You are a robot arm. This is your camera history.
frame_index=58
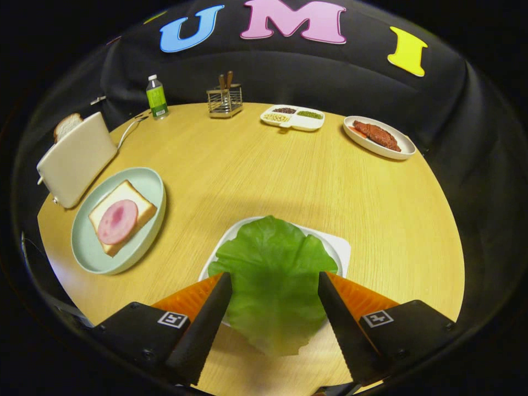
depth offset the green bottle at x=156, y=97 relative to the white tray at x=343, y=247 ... 26.7 centimetres
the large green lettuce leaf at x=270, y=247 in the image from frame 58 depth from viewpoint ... 16.7 centimetres
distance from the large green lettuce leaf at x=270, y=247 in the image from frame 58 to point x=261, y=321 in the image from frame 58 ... 8.2 centimetres
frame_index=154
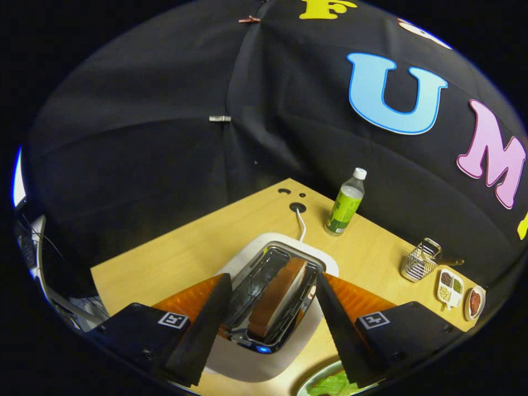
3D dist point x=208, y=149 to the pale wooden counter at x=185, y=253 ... 55.1 centimetres
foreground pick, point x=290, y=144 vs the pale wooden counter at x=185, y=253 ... the pale wooden counter at x=185, y=253
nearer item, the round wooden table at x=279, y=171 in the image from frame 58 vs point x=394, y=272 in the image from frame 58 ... point x=394, y=272 in the image from frame 58
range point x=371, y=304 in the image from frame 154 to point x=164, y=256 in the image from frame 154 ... 42.3 centimetres
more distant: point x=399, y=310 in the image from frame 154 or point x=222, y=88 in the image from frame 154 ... point x=222, y=88 in the image from frame 154
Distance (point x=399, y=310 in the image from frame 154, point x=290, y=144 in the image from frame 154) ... 73.6 centimetres
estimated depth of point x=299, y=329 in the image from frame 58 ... 11.2 centimetres
